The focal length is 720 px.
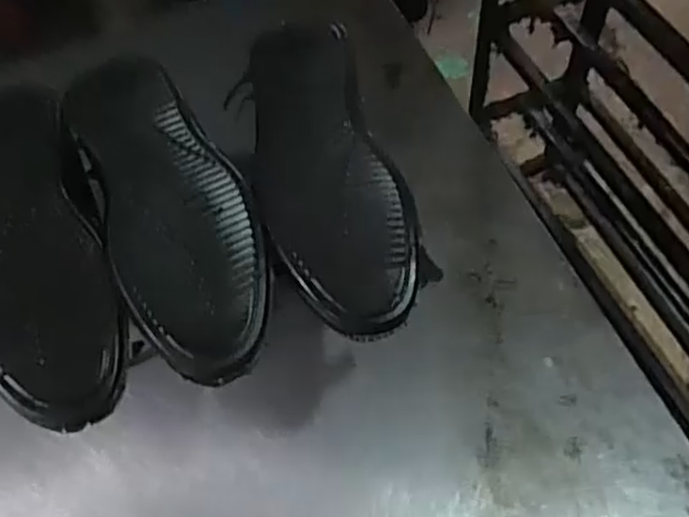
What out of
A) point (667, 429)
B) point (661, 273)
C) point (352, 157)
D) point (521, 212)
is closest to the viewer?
point (352, 157)

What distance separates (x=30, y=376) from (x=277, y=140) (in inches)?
9.00

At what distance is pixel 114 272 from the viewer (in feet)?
1.526

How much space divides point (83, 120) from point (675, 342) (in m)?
1.193

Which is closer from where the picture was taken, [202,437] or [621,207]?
[202,437]

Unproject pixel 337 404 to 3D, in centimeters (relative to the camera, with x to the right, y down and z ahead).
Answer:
(-0.6, 12.5, 61.2)

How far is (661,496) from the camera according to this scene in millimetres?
561

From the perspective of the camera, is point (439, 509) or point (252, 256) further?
point (439, 509)

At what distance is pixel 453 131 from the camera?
74.3 centimetres

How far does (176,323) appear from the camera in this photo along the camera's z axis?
0.449 meters

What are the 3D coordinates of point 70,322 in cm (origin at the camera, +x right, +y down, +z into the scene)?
(-17.3, 4.1, 45.3)

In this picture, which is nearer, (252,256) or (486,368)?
(252,256)

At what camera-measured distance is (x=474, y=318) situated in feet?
2.107

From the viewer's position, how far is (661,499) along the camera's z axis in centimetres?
56.0

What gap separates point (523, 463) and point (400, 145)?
1.077ft

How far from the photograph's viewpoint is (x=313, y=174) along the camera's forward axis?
504mm

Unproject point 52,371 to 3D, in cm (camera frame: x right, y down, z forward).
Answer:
(-18.1, 7.0, 44.4)

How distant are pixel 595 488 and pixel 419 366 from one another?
168 millimetres

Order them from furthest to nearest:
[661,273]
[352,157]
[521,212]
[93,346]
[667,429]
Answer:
[661,273]
[521,212]
[667,429]
[352,157]
[93,346]

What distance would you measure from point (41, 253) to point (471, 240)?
0.383 meters

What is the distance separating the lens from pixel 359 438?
59.8 centimetres

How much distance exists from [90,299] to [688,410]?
3.984 feet

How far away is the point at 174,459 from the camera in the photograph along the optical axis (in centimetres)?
61.2
